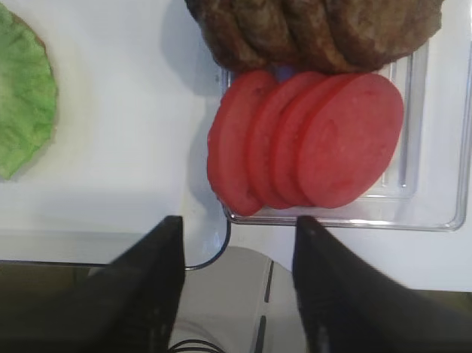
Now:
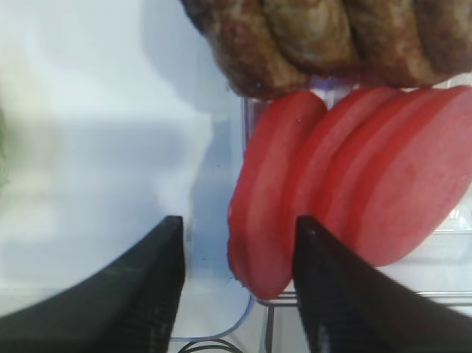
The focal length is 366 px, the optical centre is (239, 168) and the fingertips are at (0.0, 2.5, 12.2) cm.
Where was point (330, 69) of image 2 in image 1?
[276, 54]
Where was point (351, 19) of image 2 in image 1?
[288, 23]
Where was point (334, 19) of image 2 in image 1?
[275, 20]
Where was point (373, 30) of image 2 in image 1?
[301, 30]
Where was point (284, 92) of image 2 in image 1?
[248, 67]
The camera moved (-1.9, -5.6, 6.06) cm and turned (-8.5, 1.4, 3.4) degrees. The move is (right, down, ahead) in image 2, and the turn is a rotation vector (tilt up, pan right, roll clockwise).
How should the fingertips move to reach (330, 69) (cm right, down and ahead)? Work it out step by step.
In image 1: (276, 54)
Lens distortion: small
Corrected for the turn = (276, 54) rotated by (8.5, -1.4, -3.4) degrees = (260, -11)
Parallax in y = -11 - 69 = -80 px
Pixels from centre = -11 - 168 = -179 px
Depth = (focal length * move down - pixels from centre * move ahead) / parallax = (366 * (-5.6) - (-179) * 6.06) / (-80) = (-2049.6 - (-1084.74)) / (-80) = -964.86 / (-80) = 12.1 cm
Right of the camera = (x - centre x) * depth / focal length = (330 - 239) * 12.1 / 366 = 3.0 cm
Down from the camera = (y - centre y) * depth / focal length = (69 - 168) * 12.1 / 366 = -3.3 cm
From the fingertips = (right, down, depth) - fingertips = (3.0, -3.3, 12.1) - (0.0, 2.5, 12.2) = (3.0, -5.8, -0.1) cm
Would the fingertips close on that exact spot? no
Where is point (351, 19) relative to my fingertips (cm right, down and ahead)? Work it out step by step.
In image 1: (288, 23)
Lens distortion: small
Corrected for the turn = (288, 23) rotated by (8.5, -1.4, -3.4) degrees = (271, -46)
Parallax in x = 271 - 351 = -80 px
Pixels from centre = 271 - 239 = 32 px
Depth = (focal length * move right - pixels from centre * move ahead) / parallax = (366 * (-1.9) - 32 * 6.06) / (-80) = (-695.4 - 193.92) / (-80) = -889.32 / (-80) = 11.1 cm
Right of the camera = (x - centre x) * depth / focal length = (351 - 239) * 11.1 / 366 = 3.4 cm
Down from the camera = (y - centre y) * depth / focal length = (19 - 168) * 11.1 / 366 = -4.5 cm
From the fingertips = (right, down, depth) - fingertips = (3.4, -4.5, 11.1) - (0.0, 2.5, 12.2) = (3.4, -7.0, -1.1) cm
Would the fingertips close on that exact spot? no
